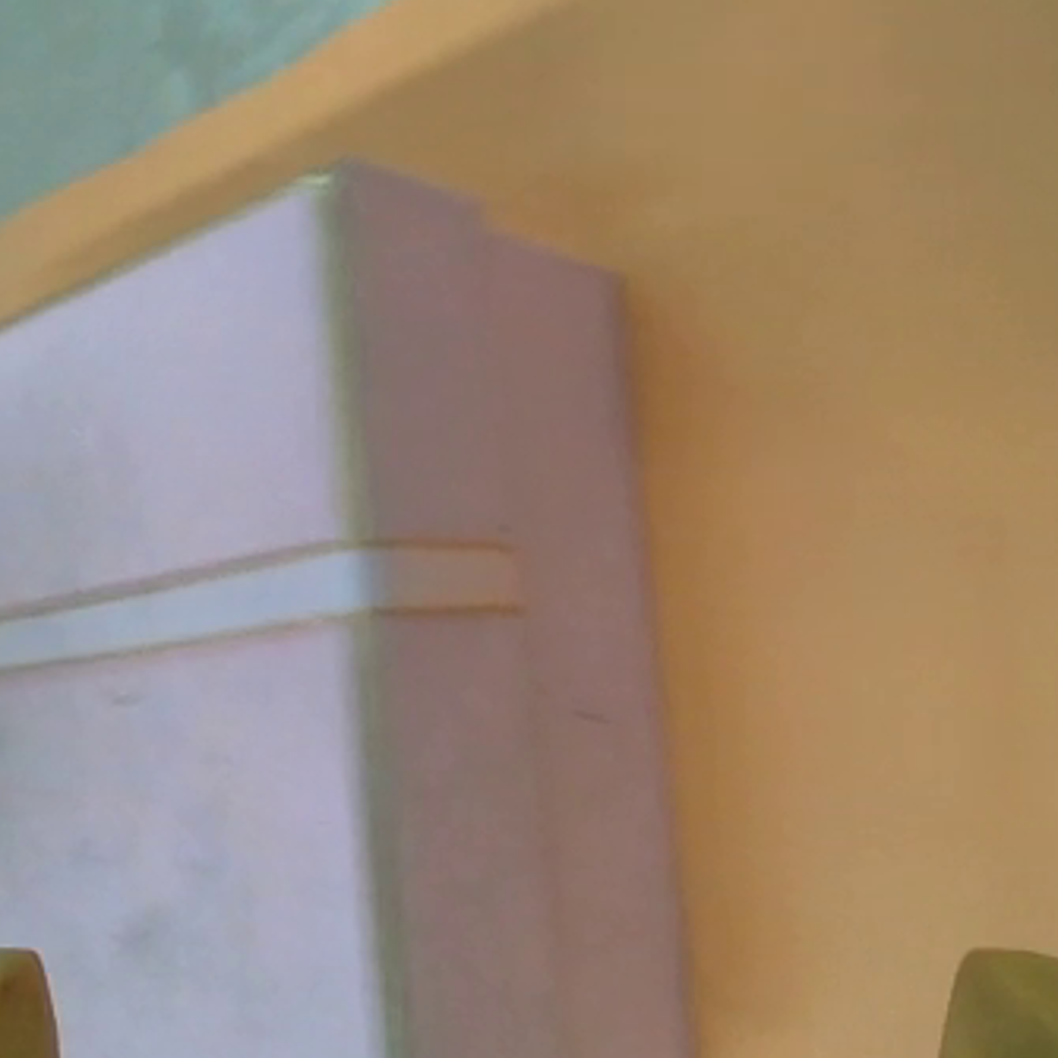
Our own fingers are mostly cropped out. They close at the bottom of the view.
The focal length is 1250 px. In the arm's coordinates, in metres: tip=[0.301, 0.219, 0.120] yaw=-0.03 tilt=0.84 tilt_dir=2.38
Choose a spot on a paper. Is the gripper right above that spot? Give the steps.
Paper: pixel (1037, 443)
Where the gripper would land: (990, 830)
Offset right in the picture ~ 0.007 m
Offset up in the picture ~ 0.054 m
Picture right, in the arm's axes = (cos(yaw), sin(yaw)) = (cos(-0.03), sin(-0.03)) = (1.000, -0.030)
Picture up, in the arm's axes = (-sin(yaw), cos(yaw)) = (0.030, 1.000)
Move = offset right * picture right + offset up * picture up = 0.007 * (1.000, -0.030) + 0.054 * (0.030, 1.000) = (0.009, 0.054) m
Target = tip + move = (0.301, 0.219) + (0.009, 0.054) = (0.310, 0.273) m
Length of the move = sqrt(0.009**2 + 0.054**2) = 0.055 m
Lined up (within 0.02 m)? 0.055 >= 0.02, so no
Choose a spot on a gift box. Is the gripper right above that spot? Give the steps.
Gift box: pixel (168, 857)
Where the gripper would land: (990, 830)
Offset right in the picture ~ -0.099 m
Offset up in the picture ~ -0.006 m
Picture right, in the arm's axes = (cos(yaw), sin(yaw)) = (cos(-0.03), sin(-0.03)) = (1.000, -0.030)
Picture up, in the arm's axes = (-sin(yaw), cos(yaw)) = (0.030, 1.000)
Move = offset right * picture right + offset up * picture up = -0.099 * (1.000, -0.030) + (-0.006) * (0.030, 1.000) = (-0.099, -0.003) m
Target = tip + move = (0.301, 0.219) + (-0.099, -0.003) = (0.202, 0.216) m
Length of the move = sqrt((-0.099)**2 + (-0.003)**2) = 0.099 m
Lined up (within 0.02 m)? 0.099 >= 0.02, so no
